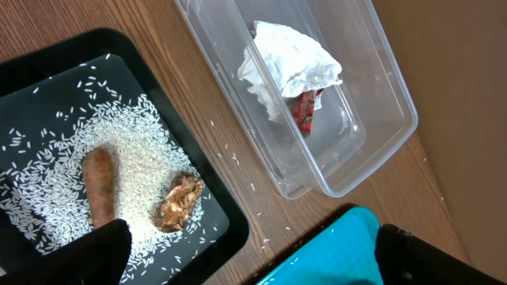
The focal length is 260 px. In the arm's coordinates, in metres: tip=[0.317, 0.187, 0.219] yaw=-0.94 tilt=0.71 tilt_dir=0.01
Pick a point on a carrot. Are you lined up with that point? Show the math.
Carrot: pixel (97, 163)
Where the gripper would land, going straight down: (168, 190)
Gap right in the picture ≈ -0.067 m
Gap up in the picture ≈ 0.028 m
Picture right, in the arm's axes = (cos(yaw), sin(yaw)) = (cos(-0.94), sin(-0.94)) = (0.590, -0.808)
Picture up, in the arm's axes = (-sin(yaw), cos(yaw)) = (0.808, 0.590)
Move = gap right × picture right + gap up × picture up = -0.067 × (0.590, -0.808) + 0.028 × (0.808, 0.590) = (-0.017, 0.071) m
Target = tip + move = (0.317, 0.187) + (-0.017, 0.071) = (0.300, 0.258) m
Length of the move = √((-0.017)² + 0.071²) = 0.073 m
Lined up (within 0.02 m)? 0.073 ≥ 0.02, so no
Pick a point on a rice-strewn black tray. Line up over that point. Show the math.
Rice-strewn black tray: pixel (46, 70)
Where the gripper would land, going straight down: (168, 190)
Gap right in the picture ≈ -0.117 m
Gap up in the picture ≈ 0.116 m
Picture right, in the arm's axes = (cos(yaw), sin(yaw)) = (cos(-0.94), sin(-0.94)) = (0.590, -0.808)
Picture up, in the arm's axes = (-sin(yaw), cos(yaw)) = (0.808, 0.590)
Move = gap right × picture right + gap up × picture up = -0.117 × (0.590, -0.808) + 0.116 × (0.808, 0.590) = (0.025, 0.163) m
Target = tip + move = (0.317, 0.187) + (0.025, 0.163) = (0.342, 0.350) m
Length of the move = √(0.025² + 0.163²) = 0.165 m
Lined up before the move (within 0.02 m)? 0.165 ≥ 0.02, so no
